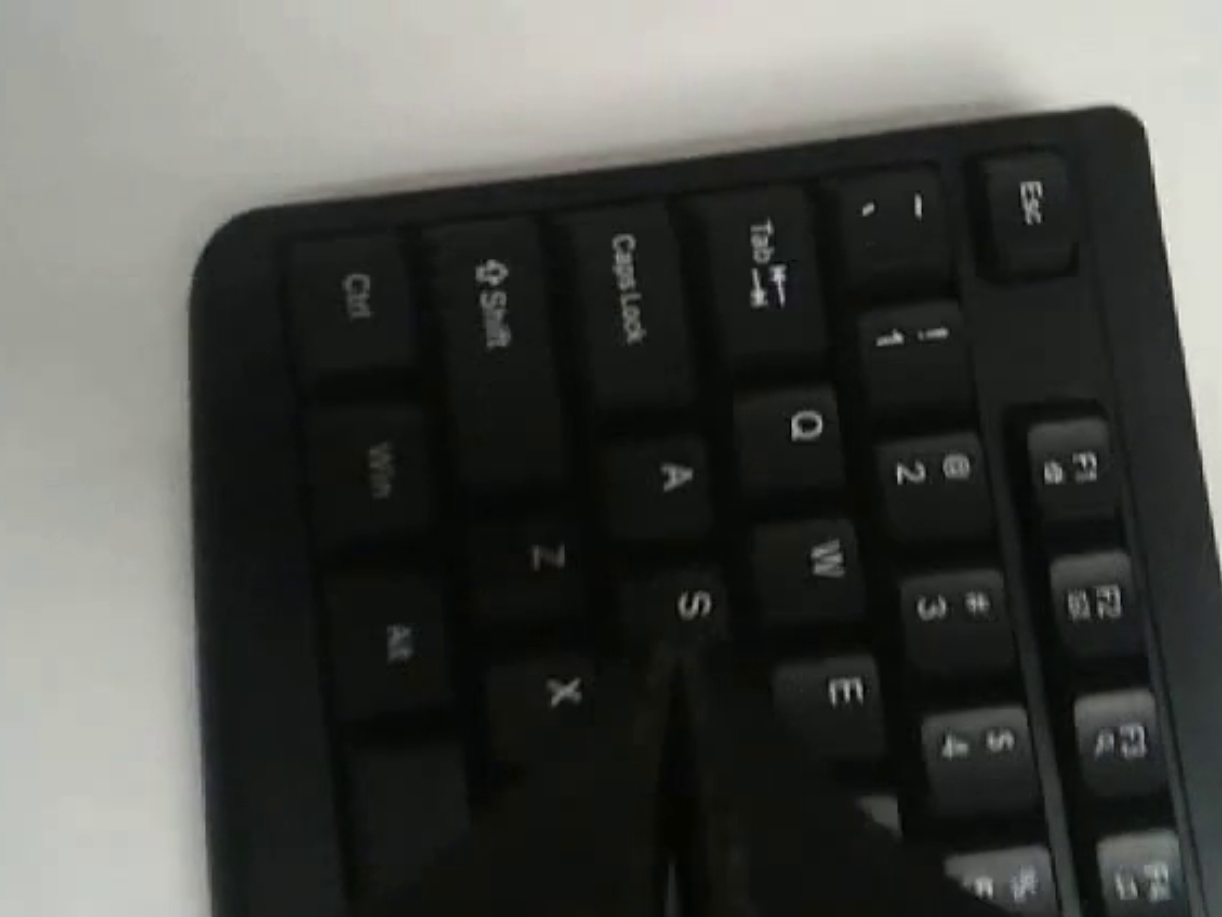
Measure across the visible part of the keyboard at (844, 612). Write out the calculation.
Actual size: about 14.1 cm
Edge pixels: (202, 687), (1216, 569)
Size in the image = sqrt((1216 - 202)^2 + (687 - 569)^2) = 1021 px
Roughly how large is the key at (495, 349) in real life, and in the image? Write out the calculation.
Actual size: about 3.7 cm
Edge pixels: (481, 223), (512, 487)
Size in the image = sqrt((512 - 481)^2 + (487 - 223)^2) = 266 px
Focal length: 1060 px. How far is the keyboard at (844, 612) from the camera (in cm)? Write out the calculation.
Distance = focal length * actual size / size in the image = 1060 * 14.1 / 1021 = 14.6 cm
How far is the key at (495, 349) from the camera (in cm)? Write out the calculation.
Distance = focal length * actual size / size in the image = 1060 * 3.7 / 266 = 14.7 cm
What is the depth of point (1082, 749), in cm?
14.3
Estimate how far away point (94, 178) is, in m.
0.165
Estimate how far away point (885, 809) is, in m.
0.142
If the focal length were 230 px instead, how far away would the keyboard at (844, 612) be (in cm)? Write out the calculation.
Distance = focal length * actual size / size in the image = 230 * 14.1 / 1021 = 3.2 cm
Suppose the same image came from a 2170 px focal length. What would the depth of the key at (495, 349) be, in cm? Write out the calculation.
Distance = focal length * actual size / size in the image = 2170 * 3.7 / 266 = 30.2 cm
